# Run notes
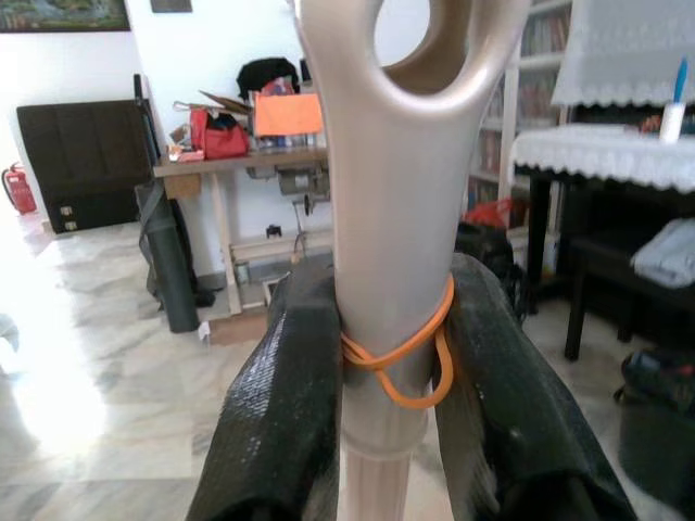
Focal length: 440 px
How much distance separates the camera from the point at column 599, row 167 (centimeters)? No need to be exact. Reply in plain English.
The range from the camera to the point at column 599, row 167 is 128 centimeters.

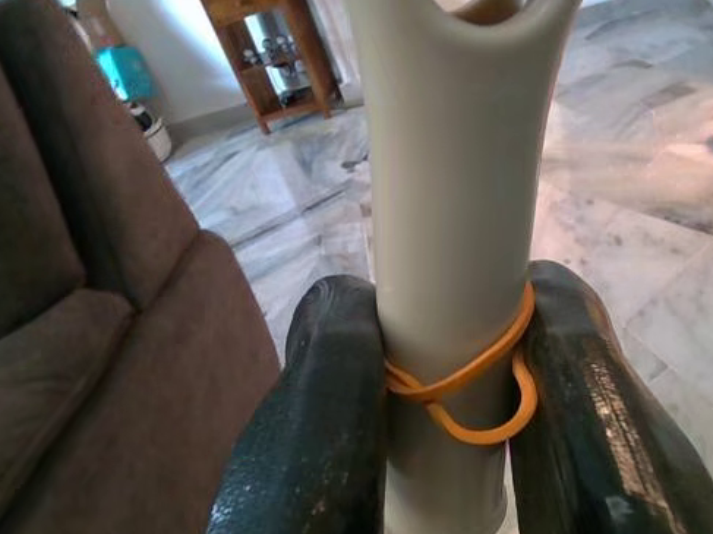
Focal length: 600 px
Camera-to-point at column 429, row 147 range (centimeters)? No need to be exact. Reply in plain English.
In this image, the depth of the point at column 429, row 147 is roughly 6 centimeters.

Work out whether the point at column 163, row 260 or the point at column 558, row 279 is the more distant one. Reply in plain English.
Given the point at column 163, row 260 and the point at column 558, row 279, the farther one from the lens is the point at column 163, row 260.

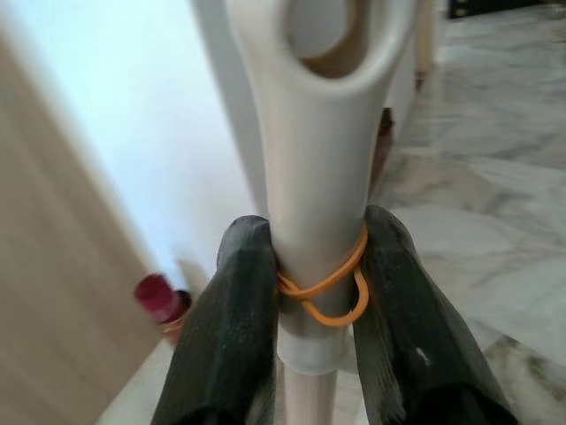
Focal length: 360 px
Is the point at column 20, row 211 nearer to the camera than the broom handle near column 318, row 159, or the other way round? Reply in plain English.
Looking at the broom handle near column 318, row 159 and the point at column 20, row 211, the camera sits closer to the broom handle near column 318, row 159.

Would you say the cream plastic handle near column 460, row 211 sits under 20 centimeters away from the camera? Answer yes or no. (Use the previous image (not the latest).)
Yes

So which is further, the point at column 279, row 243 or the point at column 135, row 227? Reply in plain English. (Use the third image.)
Seen from the camera, of the point at column 279, row 243 and the point at column 135, row 227 the further one is the point at column 135, row 227.

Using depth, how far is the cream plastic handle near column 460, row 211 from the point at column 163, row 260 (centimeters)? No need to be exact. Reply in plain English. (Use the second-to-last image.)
The real-world distance between the cream plastic handle near column 460, row 211 and the point at column 163, row 260 is approximately 83 centimeters.

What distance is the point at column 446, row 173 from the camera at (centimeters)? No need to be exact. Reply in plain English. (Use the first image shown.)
The camera sees the point at column 446, row 173 at a depth of 6 centimeters.

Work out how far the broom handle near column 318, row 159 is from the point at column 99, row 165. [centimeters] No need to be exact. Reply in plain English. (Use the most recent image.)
Straight-line distance, the broom handle near column 318, row 159 to the point at column 99, row 165: 84 centimeters.

